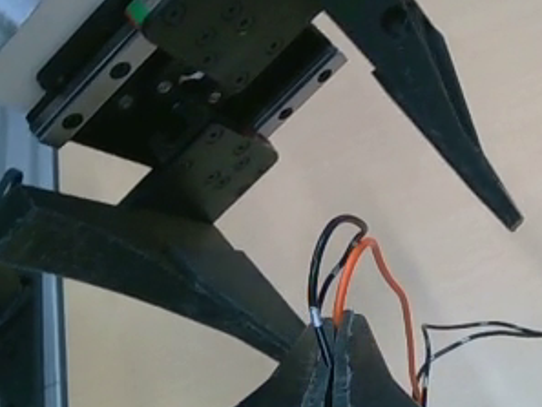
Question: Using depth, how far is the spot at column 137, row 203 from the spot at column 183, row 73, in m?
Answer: 0.046 metres

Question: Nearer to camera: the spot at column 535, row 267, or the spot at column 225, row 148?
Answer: The spot at column 225, row 148

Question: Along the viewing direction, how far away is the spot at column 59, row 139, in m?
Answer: 0.215 metres

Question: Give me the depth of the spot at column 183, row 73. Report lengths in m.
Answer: 0.234 metres

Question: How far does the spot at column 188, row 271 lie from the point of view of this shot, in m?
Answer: 0.234 metres

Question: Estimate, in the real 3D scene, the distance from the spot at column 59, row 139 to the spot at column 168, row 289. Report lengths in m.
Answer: 0.056 metres

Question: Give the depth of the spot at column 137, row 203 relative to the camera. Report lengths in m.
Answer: 0.249 metres

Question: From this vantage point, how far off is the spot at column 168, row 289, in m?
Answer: 0.233 metres

